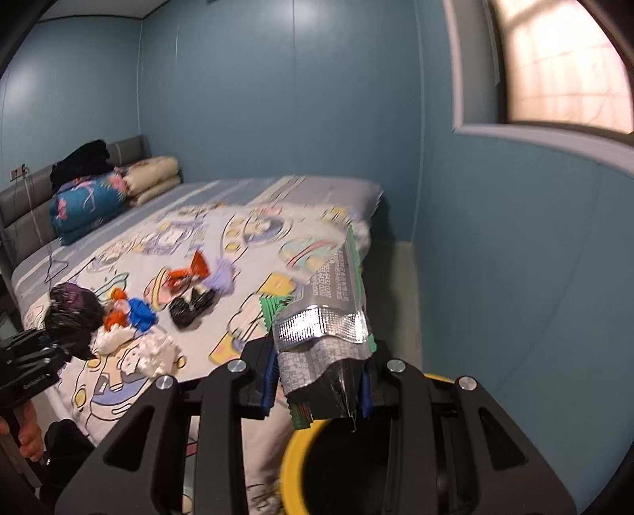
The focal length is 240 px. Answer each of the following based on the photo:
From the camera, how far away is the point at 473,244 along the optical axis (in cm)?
51.5

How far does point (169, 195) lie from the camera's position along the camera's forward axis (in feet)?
5.50

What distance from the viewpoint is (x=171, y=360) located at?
0.33m

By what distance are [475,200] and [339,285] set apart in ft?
1.93

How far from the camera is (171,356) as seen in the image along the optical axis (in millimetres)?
328

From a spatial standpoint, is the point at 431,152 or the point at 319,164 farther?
the point at 319,164

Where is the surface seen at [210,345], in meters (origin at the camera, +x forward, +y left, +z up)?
(0.371, 0.184, -0.152)

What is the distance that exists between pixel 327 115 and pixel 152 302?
59.78 inches

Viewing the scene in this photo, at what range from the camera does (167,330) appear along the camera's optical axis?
1.343 feet

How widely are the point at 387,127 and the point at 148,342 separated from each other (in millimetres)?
1637

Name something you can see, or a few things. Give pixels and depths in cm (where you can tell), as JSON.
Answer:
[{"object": "bed", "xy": [238, 206]}, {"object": "orange wrapper", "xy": [188, 273], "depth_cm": 53.2}, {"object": "black bag", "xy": [190, 307], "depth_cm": 42.7}, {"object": "window", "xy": [555, 67]}, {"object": "yellow-rimmed bin", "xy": [291, 468]}]

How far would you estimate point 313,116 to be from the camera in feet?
4.86

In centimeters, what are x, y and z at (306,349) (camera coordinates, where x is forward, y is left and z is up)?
(8.6, 0.4, -3.4)

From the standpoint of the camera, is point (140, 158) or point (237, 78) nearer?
point (237, 78)

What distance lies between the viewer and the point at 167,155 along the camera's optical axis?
193.9cm

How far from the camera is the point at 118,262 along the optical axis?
66.4 cm

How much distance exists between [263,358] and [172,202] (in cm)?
175.0

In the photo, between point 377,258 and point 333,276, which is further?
point 377,258
